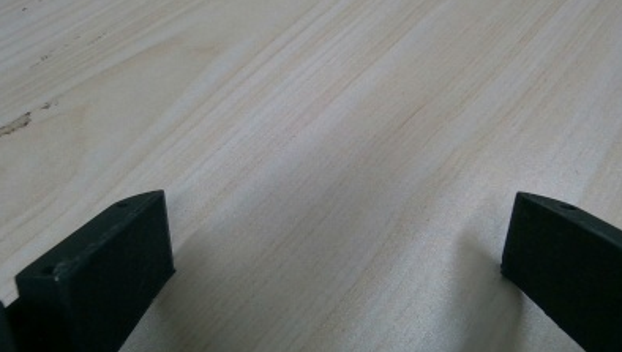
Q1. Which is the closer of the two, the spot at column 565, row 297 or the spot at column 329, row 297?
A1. The spot at column 565, row 297.

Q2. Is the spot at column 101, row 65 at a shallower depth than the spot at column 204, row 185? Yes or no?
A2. No.

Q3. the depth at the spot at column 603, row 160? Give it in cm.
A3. Approximately 11.5 centimeters.

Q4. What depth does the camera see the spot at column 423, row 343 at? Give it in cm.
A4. Approximately 8.9 centimeters.

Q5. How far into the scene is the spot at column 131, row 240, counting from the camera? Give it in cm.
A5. Approximately 6.7 centimeters.

